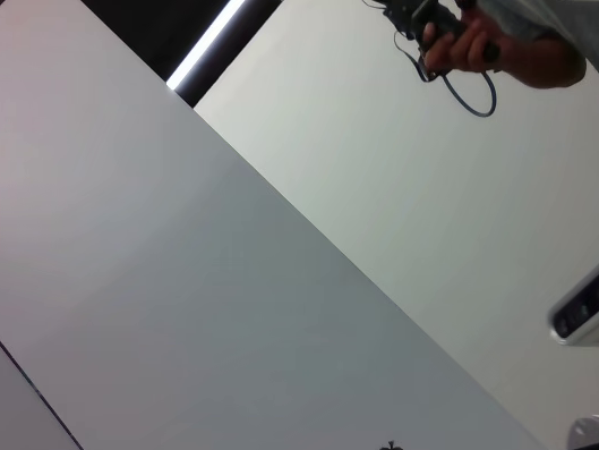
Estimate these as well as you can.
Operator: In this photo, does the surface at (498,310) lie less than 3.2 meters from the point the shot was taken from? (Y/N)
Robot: Y.
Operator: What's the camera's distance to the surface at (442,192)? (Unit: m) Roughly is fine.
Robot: 1.8 meters.
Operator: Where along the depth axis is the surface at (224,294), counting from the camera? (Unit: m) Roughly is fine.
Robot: 0.9 meters.
